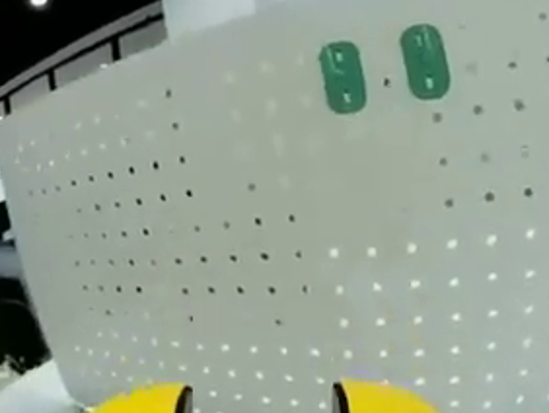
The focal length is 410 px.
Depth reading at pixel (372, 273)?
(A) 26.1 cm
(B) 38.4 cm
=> A
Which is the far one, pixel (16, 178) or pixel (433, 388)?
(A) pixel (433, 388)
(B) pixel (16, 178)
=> B
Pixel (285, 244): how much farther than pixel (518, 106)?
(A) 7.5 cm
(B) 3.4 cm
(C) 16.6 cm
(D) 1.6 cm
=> A
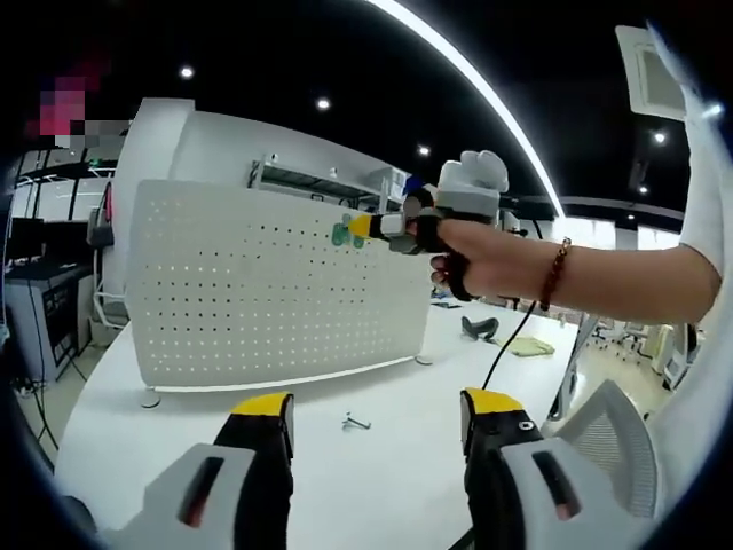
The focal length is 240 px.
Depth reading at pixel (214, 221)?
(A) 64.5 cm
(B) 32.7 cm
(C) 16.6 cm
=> B
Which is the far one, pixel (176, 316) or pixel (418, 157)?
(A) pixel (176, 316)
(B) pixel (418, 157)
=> B
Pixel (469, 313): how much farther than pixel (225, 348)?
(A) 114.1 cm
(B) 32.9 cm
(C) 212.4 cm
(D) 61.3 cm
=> A
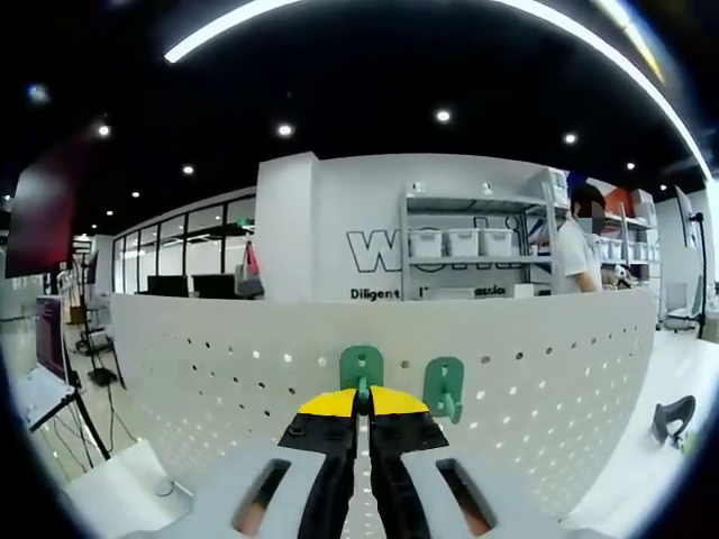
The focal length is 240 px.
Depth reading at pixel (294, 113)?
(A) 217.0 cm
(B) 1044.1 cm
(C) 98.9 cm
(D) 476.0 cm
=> A
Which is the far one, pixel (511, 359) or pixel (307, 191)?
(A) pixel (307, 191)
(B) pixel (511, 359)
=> A
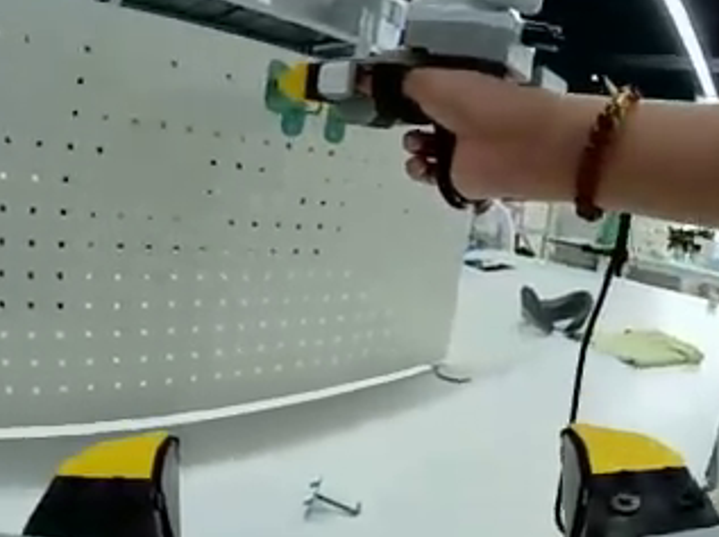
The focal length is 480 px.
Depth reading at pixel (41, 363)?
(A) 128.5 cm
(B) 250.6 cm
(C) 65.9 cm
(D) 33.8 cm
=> D
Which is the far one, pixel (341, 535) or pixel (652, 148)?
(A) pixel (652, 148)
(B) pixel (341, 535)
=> B
